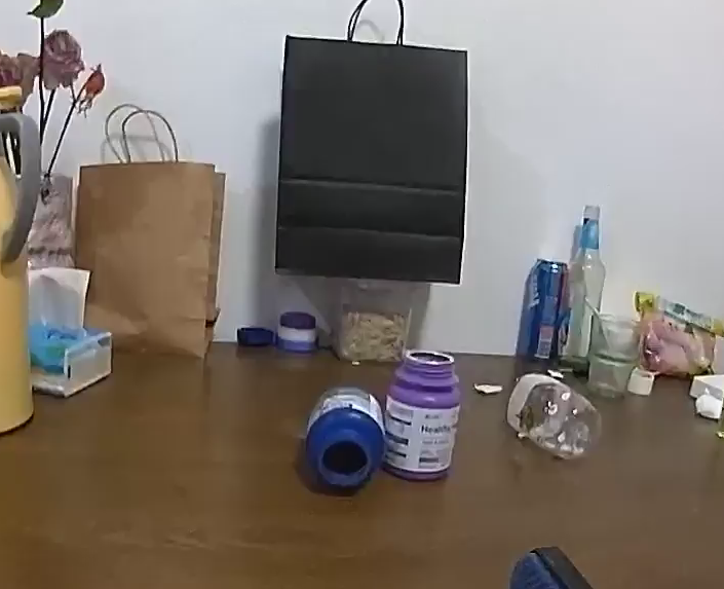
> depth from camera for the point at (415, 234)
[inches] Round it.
33 in.
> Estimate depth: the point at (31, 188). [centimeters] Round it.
46 cm.
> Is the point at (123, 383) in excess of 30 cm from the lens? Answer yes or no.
Yes.
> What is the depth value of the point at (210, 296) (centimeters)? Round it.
85 cm.
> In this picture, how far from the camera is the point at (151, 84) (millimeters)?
861 mm.
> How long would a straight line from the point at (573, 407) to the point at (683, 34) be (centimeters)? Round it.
87 cm.
